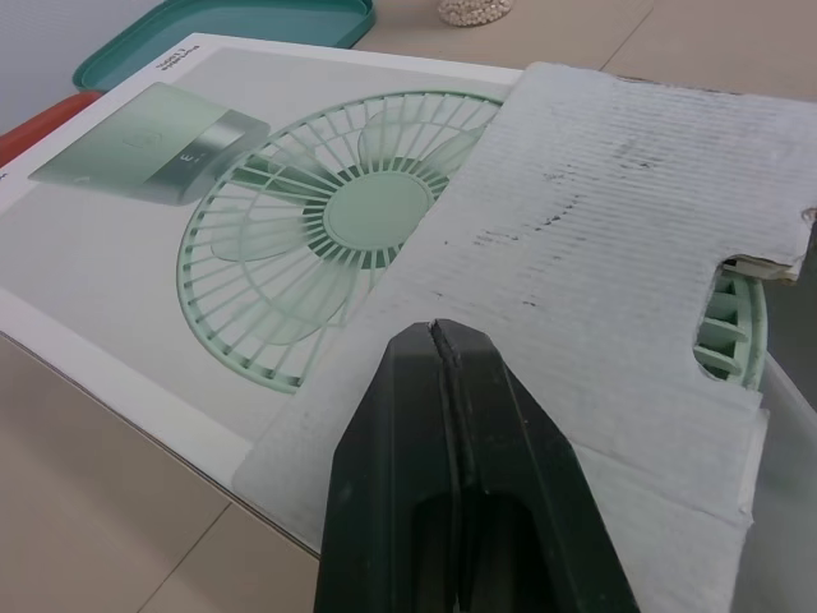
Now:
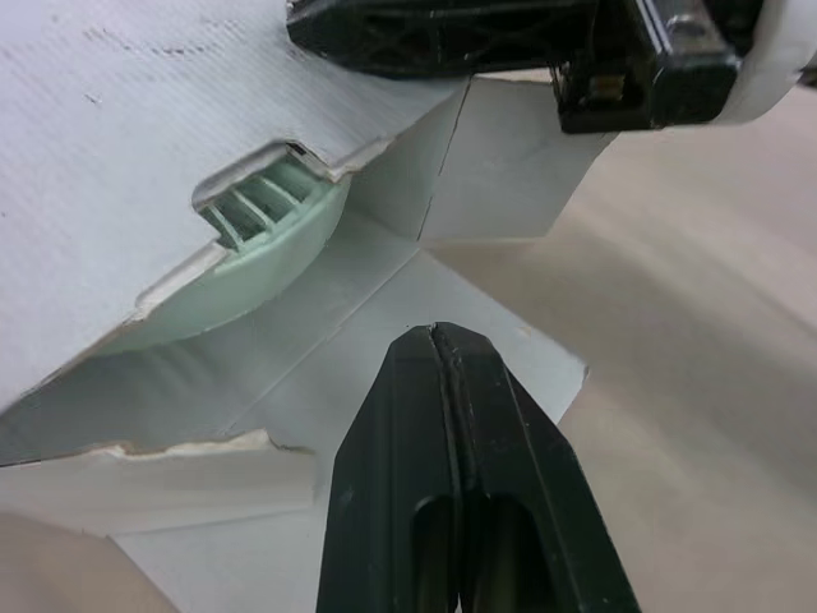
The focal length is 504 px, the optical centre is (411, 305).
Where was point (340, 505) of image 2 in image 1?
on the gripper
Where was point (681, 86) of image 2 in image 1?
out of view
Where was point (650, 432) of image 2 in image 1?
out of view
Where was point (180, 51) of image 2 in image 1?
[561, 220]
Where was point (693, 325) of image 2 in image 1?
out of view
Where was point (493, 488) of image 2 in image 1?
on the gripper
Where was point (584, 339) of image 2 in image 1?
out of view
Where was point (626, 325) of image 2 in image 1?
out of view
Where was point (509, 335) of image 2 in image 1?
out of view
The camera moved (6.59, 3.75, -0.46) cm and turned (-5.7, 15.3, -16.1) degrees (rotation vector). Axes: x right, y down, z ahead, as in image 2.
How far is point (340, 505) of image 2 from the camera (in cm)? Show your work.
In image 1: it moves with the camera, so can't triangulate
Depth by eye ≈ 5.9 cm
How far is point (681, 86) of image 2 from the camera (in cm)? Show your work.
In image 1: out of view, so can't triangulate
Depth by eye ≈ 10.2 cm
